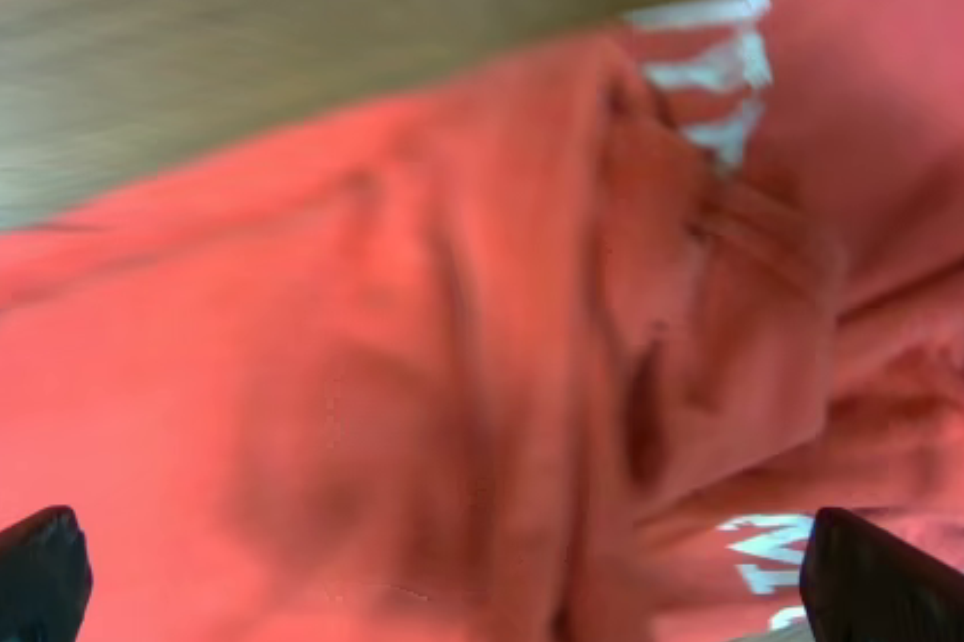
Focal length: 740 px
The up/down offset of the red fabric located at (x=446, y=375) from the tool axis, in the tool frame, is 2.8 cm down.
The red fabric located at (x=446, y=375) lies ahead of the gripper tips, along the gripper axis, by 8.2 cm.
